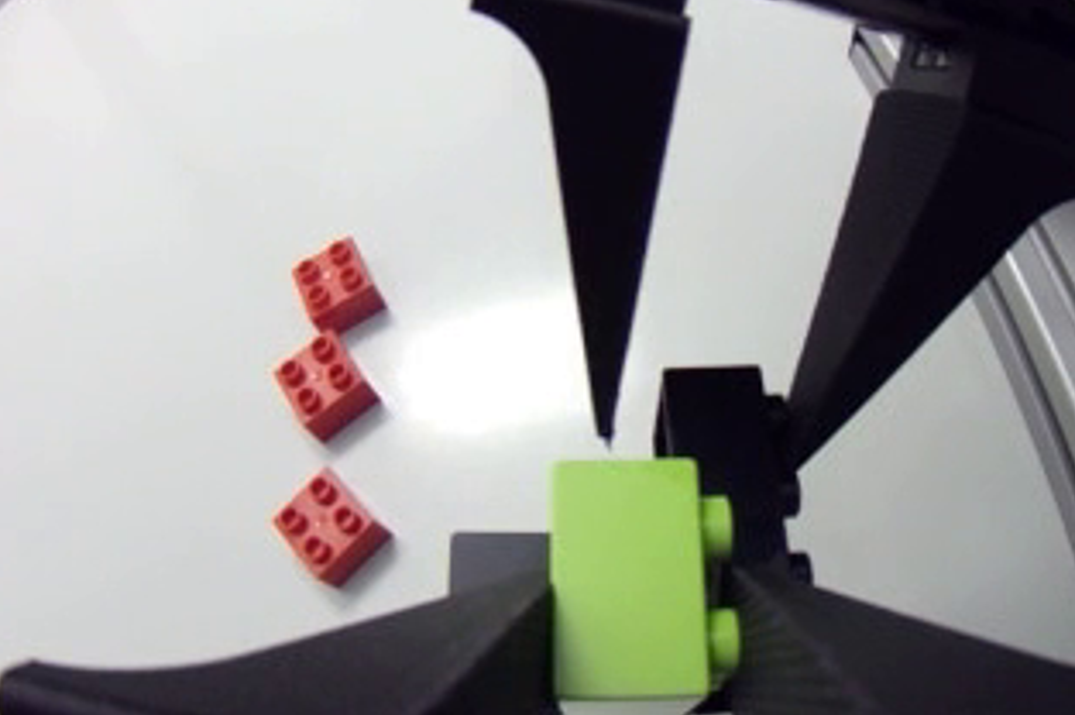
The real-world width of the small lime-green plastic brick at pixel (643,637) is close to 0.02 m.
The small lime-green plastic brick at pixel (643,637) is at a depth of 0.10 m.
